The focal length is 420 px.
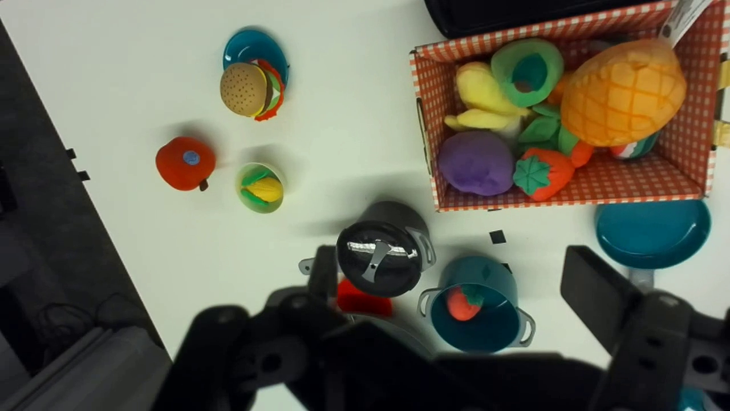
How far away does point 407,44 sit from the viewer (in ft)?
1.671

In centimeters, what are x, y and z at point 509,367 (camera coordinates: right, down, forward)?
(3.2, 3.6, 9.3)

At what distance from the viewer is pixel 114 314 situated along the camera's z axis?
2154 mm

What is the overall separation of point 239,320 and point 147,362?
2.352 metres

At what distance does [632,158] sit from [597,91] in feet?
0.460

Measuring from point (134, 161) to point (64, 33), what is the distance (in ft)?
0.682

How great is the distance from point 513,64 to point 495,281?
10.53 inches

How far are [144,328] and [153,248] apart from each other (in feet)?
5.410

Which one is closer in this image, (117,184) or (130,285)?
(117,184)

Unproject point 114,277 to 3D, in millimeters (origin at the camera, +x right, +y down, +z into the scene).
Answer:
(-1222, 342, 2028)

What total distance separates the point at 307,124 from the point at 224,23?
0.170 metres

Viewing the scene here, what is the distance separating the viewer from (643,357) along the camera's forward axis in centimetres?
8.6

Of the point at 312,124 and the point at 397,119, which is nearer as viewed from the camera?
the point at 397,119

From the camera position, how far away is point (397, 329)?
0.630 meters

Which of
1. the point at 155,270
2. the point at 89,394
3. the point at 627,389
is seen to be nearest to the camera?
the point at 627,389

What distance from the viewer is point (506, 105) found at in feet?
1.435

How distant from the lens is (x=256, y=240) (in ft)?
2.282

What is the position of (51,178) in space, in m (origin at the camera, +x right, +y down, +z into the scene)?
(-1.403, -0.125, 1.865)

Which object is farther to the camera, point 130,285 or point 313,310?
point 130,285

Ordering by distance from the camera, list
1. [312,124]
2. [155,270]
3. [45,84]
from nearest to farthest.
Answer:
[312,124] → [45,84] → [155,270]

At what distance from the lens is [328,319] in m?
0.107

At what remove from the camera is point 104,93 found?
25.84 inches

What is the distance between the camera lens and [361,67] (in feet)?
1.749
